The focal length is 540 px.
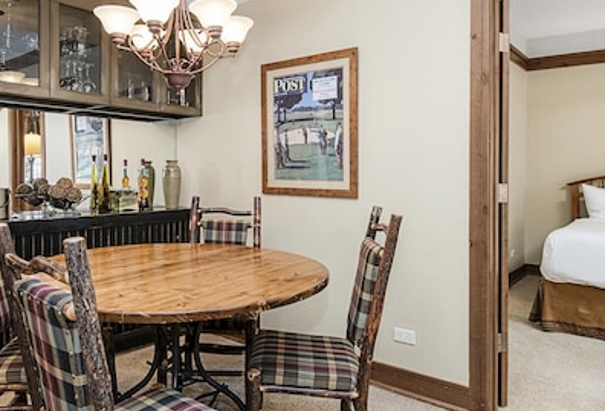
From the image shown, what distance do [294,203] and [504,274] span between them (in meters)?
1.38

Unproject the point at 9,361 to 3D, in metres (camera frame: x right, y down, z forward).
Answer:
(-1.13, 0.60, 1.97)

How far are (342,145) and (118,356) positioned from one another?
6.78ft

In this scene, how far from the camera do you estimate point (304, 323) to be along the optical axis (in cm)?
369

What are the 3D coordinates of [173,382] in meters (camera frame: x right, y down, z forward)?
(-0.62, 0.85, 2.49)

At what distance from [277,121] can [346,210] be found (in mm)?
801

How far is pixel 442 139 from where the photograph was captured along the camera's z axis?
3011 mm

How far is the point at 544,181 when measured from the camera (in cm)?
704

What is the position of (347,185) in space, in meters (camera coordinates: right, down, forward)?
(0.27, -0.12, 3.40)

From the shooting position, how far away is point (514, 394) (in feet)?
10.4

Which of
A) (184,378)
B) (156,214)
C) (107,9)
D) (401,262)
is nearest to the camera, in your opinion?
(107,9)

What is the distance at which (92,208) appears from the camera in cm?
374

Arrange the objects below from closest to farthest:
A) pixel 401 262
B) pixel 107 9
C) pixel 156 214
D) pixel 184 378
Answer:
pixel 107 9, pixel 184 378, pixel 401 262, pixel 156 214

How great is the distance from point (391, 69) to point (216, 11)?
1.27m

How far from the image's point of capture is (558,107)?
697cm

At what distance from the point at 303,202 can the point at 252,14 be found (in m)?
1.41

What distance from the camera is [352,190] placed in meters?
3.38

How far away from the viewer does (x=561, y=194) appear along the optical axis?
6.93m

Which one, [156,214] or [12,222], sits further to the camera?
[156,214]

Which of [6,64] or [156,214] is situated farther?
[156,214]

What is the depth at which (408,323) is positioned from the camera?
314 centimetres

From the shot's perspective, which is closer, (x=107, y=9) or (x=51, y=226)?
(x=107, y=9)

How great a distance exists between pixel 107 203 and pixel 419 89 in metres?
2.20
